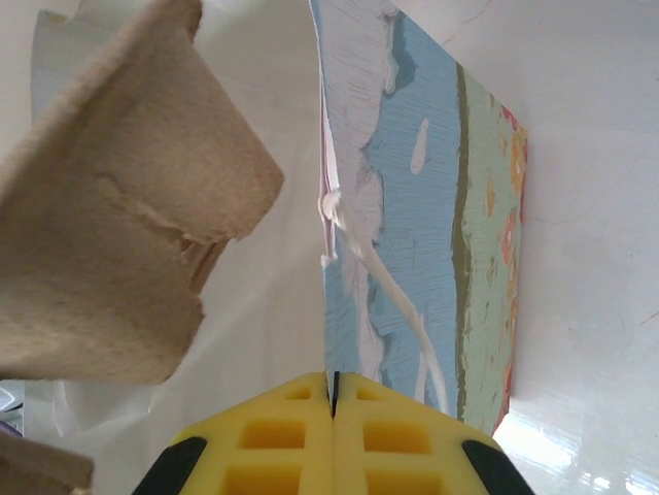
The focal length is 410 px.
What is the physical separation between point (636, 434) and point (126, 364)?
331 millimetres

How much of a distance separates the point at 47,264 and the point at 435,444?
0.071 metres

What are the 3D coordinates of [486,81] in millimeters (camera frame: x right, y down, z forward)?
(128, -133, 324)

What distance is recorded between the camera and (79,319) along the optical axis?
0.250 feet

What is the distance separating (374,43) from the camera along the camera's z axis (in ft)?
0.391

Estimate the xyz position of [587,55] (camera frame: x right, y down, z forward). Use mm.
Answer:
(187, -138, 288)

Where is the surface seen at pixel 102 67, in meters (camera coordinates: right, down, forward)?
(-0.043, -0.034, 0.076)

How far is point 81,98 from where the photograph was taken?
7.4 cm

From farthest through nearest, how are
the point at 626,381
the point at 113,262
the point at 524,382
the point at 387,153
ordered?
the point at 524,382 → the point at 626,381 → the point at 387,153 → the point at 113,262

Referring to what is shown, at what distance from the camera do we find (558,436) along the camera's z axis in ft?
0.976

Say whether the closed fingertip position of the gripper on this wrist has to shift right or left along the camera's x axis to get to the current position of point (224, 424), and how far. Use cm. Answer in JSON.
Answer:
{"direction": "left", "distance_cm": 1.9}

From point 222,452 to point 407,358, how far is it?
0.290ft

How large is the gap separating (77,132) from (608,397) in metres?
0.344

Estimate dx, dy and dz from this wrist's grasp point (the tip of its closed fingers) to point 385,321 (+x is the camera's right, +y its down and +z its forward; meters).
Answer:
(0.016, -0.011, 0.029)

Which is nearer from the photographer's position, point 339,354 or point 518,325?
point 339,354

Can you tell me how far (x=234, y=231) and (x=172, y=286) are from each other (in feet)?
0.063

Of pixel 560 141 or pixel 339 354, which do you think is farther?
pixel 560 141

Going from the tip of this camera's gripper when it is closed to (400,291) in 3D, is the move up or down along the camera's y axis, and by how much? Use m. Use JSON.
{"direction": "up", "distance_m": 0.019}

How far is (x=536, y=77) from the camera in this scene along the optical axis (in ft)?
0.999

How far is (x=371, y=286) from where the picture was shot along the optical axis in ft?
0.374

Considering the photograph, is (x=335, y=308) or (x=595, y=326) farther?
(x=595, y=326)

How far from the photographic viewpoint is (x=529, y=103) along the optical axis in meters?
0.307

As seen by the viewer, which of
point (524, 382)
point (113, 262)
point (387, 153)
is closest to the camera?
point (113, 262)

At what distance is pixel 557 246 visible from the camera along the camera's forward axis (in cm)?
29.8

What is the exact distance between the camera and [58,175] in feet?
0.224

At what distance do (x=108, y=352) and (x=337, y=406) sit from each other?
0.159 ft

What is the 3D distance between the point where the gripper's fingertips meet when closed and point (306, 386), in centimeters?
1.4
